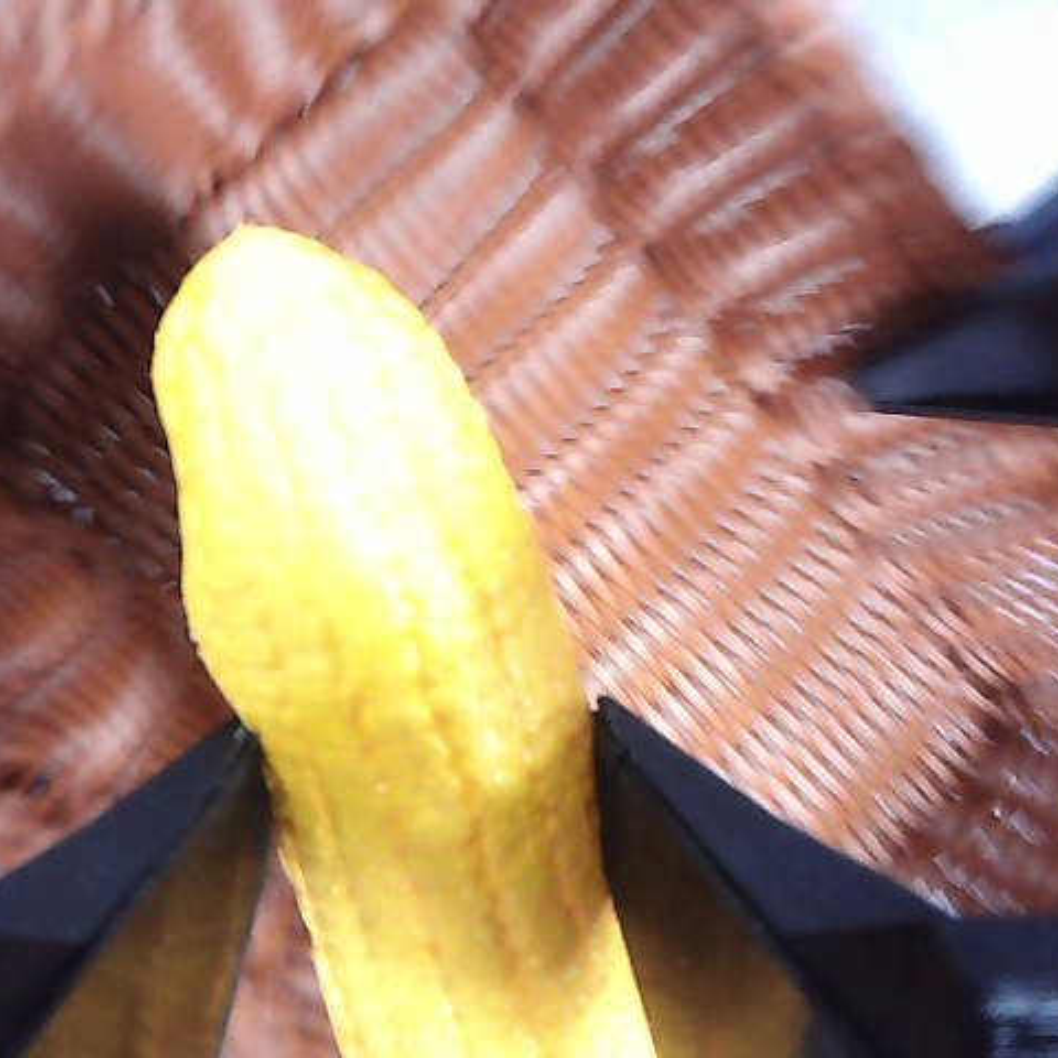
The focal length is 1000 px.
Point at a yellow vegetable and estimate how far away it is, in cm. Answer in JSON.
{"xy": [375, 616], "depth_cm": 13.3}
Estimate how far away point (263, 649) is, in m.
0.138
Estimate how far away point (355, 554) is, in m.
0.133
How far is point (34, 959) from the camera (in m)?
0.099
